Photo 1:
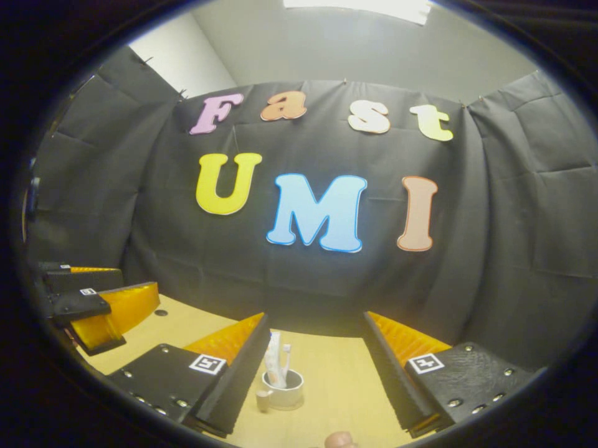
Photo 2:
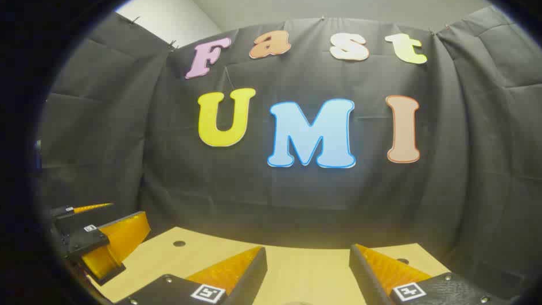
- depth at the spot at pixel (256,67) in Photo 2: 860 millimetres
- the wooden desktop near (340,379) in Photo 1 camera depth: 367 millimetres
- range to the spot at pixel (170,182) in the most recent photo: 893 millimetres
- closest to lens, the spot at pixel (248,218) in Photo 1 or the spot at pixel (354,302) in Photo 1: the spot at pixel (354,302) in Photo 1
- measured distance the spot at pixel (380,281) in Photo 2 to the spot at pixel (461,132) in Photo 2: 890 millimetres
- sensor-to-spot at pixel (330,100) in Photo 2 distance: 722 millimetres
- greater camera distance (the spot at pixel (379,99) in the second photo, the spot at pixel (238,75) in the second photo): the spot at pixel (238,75) in the second photo
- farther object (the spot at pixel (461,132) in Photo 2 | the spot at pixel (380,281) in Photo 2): the spot at pixel (461,132) in Photo 2
